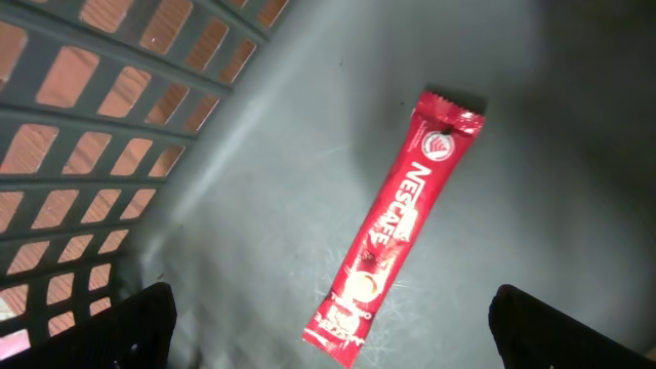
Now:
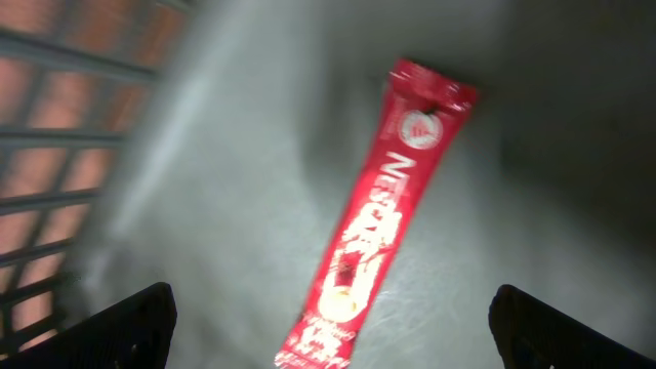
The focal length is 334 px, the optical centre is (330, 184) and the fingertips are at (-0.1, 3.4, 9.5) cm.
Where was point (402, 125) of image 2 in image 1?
[424, 141]
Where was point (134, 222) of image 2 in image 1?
[193, 208]
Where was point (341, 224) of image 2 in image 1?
[369, 219]
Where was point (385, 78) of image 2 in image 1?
[418, 101]
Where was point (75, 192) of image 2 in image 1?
[144, 178]
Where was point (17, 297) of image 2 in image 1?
[87, 264]
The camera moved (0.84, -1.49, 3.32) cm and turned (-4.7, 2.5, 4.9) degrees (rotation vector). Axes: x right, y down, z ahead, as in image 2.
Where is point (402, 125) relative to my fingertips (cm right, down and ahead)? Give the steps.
Match in image 1: (424, 141)
Lens distortion: small
Without the rotation = (424, 141) rotated by (4.7, -2.5, -4.9) degrees = (405, 106)
Parallax in y = 106 - 125 = -19 px
Pixels from centre = 106 - 184 = -78 px
Depth = (focal length * move down - pixels from centre * move ahead) / parallax = (334 * (-1.49) - (-78) * 3.32) / (-19) = (-497.66 - (-258.96)) / (-19) = -238.7 / (-19) = 12.6 cm
Right of the camera = (x - centre x) * depth / focal length = (402 - 330) * 12.6 / 334 = 2.7 cm
Down from the camera = (y - centre y) * depth / focal length = (125 - 184) * 12.6 / 334 = -2.2 cm
From the fingertips = (right, down, depth) - fingertips = (2.7, -2.2, 12.6) - (-0.1, 3.4, 9.5) = (2.8, -5.6, 3.1) cm
Would closing now pinch that exact spot? no
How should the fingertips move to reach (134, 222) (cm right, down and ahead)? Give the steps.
Match in image 1: (193, 208)
Lens distortion: small
Without the rotation = (193, 208) rotated by (4.7, -2.5, -4.9) degrees = (178, 193)
Parallax in x = 178 - 134 = 44 px
Pixels from centre = 178 - 330 = -152 px
Depth = (focal length * move right - pixels from centre * move ahead) / parallax = (334 * 0.84 - (-152) * 3.32) / 44 = (280.56 - (-504.64)) / 44 = 785.2 / 44 = 17.8 cm
Right of the camera = (x - centre x) * depth / focal length = (134 - 330) * 17.8 / 334 = -10.4 cm
Down from the camera = (y - centre y) * depth / focal length = (222 - 184) * 17.8 / 334 = 2.0 cm
From the fingertips = (right, down, depth) - fingertips = (-10.4, 2.0, 17.8) - (-0.1, 3.4, 9.5) = (-10.3, -1.4, 8.3) cm
Would closing now pinch that exact spot? no
